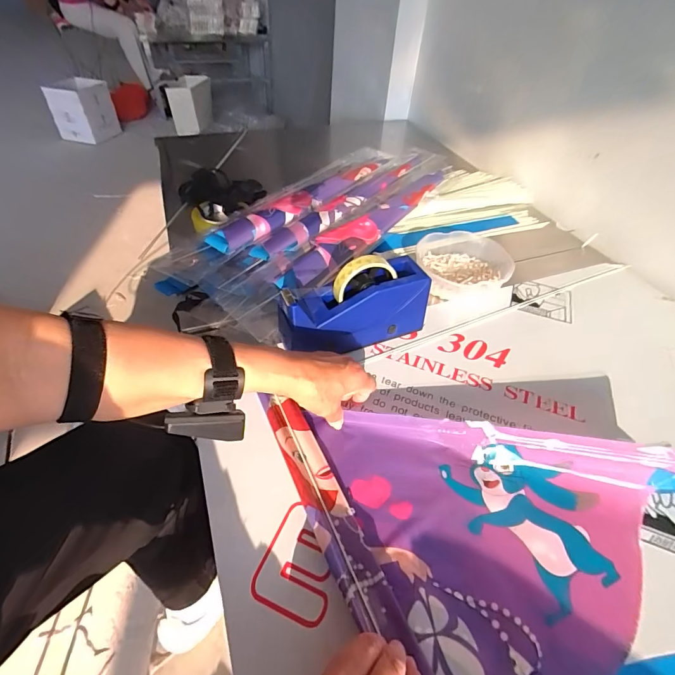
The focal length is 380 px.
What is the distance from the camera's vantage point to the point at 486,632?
321 millimetres

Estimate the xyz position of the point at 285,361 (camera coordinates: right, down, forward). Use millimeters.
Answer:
(-50, 24, 369)

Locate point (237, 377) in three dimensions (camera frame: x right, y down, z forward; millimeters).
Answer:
(-89, 35, 336)

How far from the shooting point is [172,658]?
638 mm

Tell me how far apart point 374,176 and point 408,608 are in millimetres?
742

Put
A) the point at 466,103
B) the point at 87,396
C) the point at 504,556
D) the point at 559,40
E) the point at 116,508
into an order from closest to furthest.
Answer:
the point at 87,396 → the point at 504,556 → the point at 116,508 → the point at 559,40 → the point at 466,103

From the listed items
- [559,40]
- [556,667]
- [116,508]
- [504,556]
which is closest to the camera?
[556,667]

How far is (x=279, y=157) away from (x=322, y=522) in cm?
97.6

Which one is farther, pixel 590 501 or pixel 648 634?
pixel 590 501

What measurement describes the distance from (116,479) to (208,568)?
274 mm

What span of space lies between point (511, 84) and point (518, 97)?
4.1cm

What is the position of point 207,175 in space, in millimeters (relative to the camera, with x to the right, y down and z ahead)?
(-273, -341, 798)

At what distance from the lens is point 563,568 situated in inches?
14.02

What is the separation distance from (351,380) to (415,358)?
161mm

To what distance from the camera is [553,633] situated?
32.1 cm

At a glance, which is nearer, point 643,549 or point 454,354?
point 643,549

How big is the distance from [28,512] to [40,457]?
50mm

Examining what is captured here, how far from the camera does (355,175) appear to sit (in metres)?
0.807

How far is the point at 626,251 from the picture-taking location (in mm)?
757

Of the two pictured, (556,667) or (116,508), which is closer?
(556,667)

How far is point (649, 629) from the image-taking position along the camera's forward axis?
325 mm

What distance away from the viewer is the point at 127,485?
407 millimetres

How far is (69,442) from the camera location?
391mm
